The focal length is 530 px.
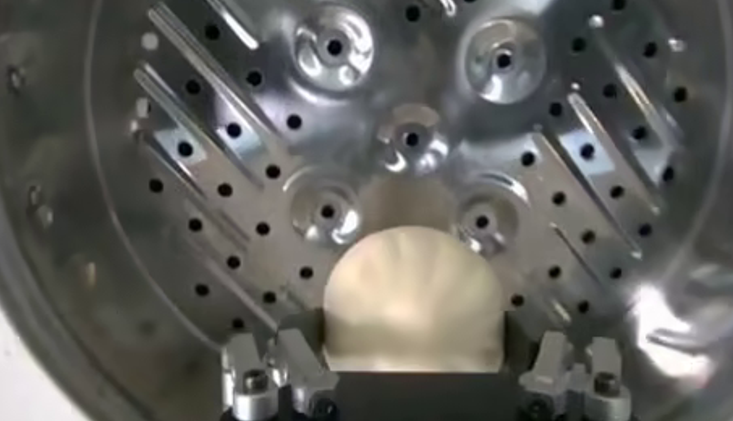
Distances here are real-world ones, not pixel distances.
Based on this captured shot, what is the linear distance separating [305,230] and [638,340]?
6.29 inches

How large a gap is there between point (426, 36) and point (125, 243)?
0.163 meters

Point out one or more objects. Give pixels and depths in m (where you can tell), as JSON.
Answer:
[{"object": "perforated tray", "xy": [351, 76], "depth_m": 0.224}, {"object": "baozi", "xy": [410, 293]}]

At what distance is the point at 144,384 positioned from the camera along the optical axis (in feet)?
0.729

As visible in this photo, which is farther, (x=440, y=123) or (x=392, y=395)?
(x=440, y=123)

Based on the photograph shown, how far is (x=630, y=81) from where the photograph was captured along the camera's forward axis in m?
0.218

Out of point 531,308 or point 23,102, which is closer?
point 23,102

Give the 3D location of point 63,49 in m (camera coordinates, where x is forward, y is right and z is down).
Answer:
(0.204, -0.115, -0.062)

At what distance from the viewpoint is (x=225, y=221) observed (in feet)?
0.816

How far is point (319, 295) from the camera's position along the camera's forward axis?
0.257m

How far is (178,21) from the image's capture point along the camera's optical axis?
0.219 meters

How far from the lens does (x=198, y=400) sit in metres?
0.237

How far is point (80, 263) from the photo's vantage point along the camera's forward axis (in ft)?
0.740

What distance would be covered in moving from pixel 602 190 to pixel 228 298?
0.600 feet

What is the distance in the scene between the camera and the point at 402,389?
0.523 feet

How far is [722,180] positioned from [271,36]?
7.96 inches

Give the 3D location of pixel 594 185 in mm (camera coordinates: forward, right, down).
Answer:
(233, 103, -11)

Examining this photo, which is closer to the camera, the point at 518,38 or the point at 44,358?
the point at 44,358
